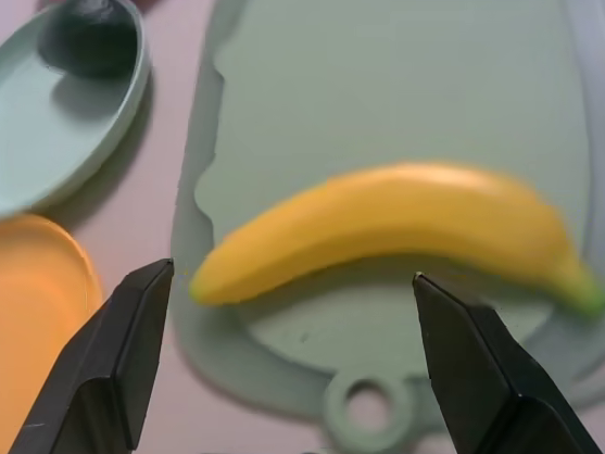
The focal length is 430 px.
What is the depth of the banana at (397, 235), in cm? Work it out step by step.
Real size ≈ 13.0 cm
Endpoints: (234, 232), (569, 239)
Apparent size = √((569 - 234)² + (239 - 232)²) = 335 px
Depth = focal length · real size / apparent size = 430 · 13.0 / 335 = 16.7 cm
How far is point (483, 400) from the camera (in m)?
0.086
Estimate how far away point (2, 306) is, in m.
0.283
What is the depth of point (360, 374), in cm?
18.3
